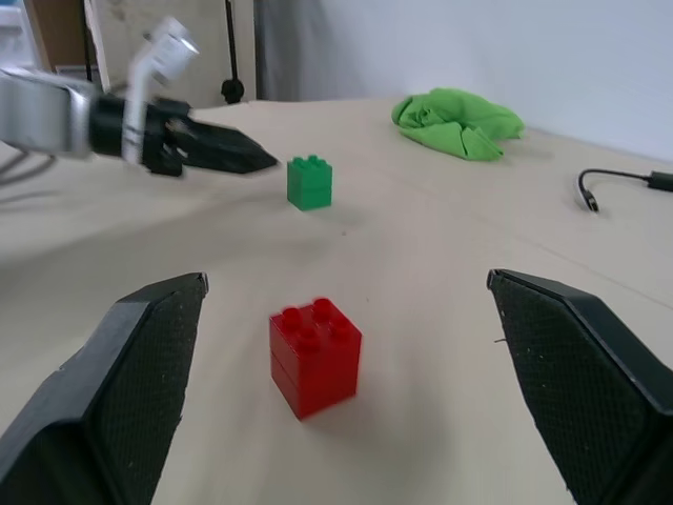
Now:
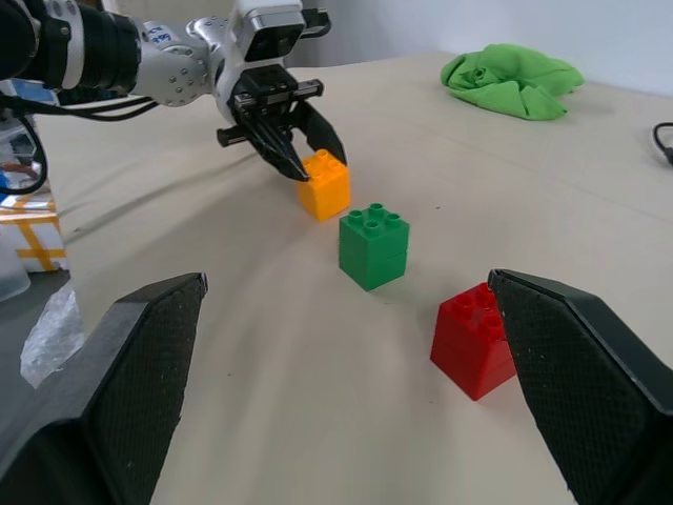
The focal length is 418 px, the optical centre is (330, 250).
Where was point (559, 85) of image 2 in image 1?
[499, 129]
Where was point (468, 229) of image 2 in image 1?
[366, 258]
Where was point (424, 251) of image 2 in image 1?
[313, 277]
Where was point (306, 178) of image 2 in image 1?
moved
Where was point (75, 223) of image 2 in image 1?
out of view
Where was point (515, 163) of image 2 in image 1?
[437, 199]
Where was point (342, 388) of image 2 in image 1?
hidden
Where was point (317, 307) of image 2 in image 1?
hidden
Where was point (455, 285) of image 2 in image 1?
hidden
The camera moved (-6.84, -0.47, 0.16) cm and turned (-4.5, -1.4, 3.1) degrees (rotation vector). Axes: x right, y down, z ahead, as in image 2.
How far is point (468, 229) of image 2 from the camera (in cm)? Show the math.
Match in image 1: (366, 258)
Lens distortion: small
With the camera's turn undone = (366, 258) rotated by (4.5, 1.4, -3.1) degrees = (376, 223)
Disparity in x = 376 - 468 = -92 px
Pixels from centre = 376 - 330 = 46 px
Depth = (focal length * move right - pixels from centre * move ahead) / disparity = (418 * (-6.84) - 46 * 0.16) / (-92) = (-2859.12 - 7.36) / (-92) = -2866.48 / (-92) = 31.2 cm
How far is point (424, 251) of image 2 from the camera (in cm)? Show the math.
Match in image 1: (313, 277)
Lens distortion: small
With the camera's turn undone = (313, 277) rotated by (4.5, 1.4, -3.1) degrees = (324, 245)
Disparity in x = 324 - 424 = -100 px
Pixels from centre = 324 - 330 = -6 px
Depth = (focal length * move right - pixels from centre * move ahead) / disparity = (418 * (-6.84) - (-6) * 0.16) / (-100) = (-2859.12 - (-0.96)) / (-100) = -2858.16 / (-100) = 28.6 cm
